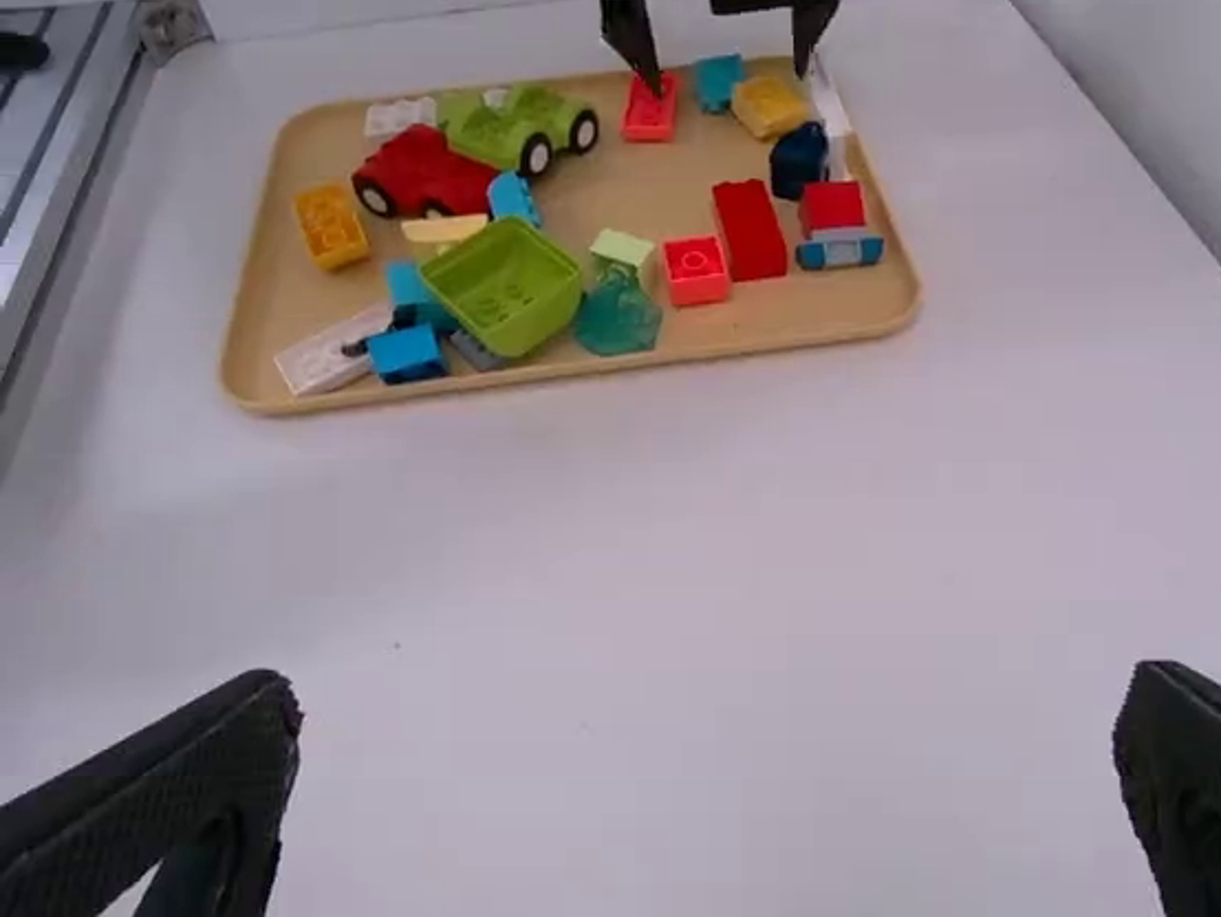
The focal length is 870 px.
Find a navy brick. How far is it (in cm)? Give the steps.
Pixel: (798, 166)
Edge pixels: (800, 126), (800, 199)
Apparent size = 199 - 126 = 73 px
Physical size ~ 4.4 cm
Depth = focal length * physical size / apparent size = 870 * 4.4 / 73 = 52.4 cm
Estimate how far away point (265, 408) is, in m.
0.437
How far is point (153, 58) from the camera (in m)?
0.645
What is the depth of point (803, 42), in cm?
50.7
